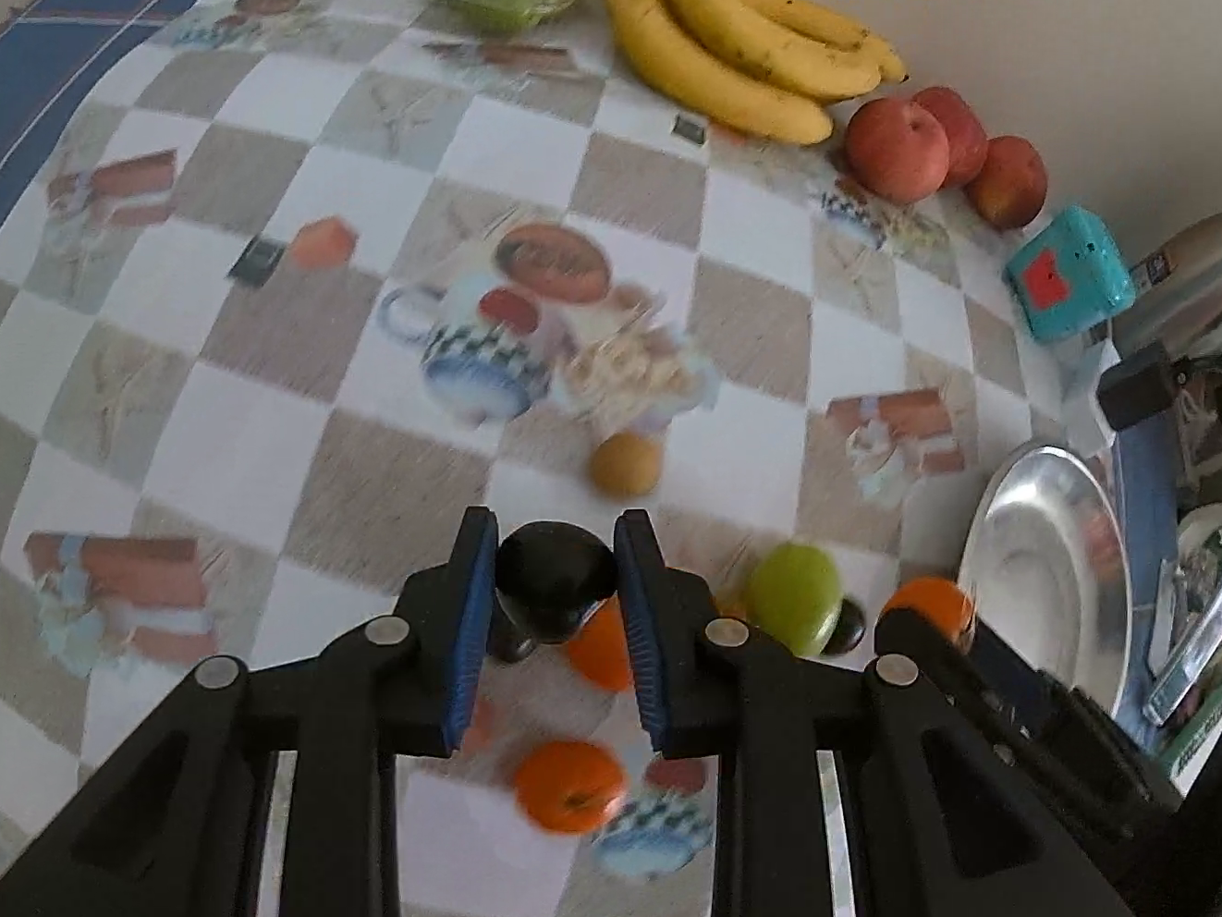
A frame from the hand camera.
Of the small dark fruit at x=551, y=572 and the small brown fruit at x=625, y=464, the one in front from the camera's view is the small dark fruit.
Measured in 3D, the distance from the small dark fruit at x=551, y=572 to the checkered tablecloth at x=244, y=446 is 6 in.
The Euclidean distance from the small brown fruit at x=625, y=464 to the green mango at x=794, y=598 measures 3 in.
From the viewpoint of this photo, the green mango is 7 in away.
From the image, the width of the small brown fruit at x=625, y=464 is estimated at 1 in.
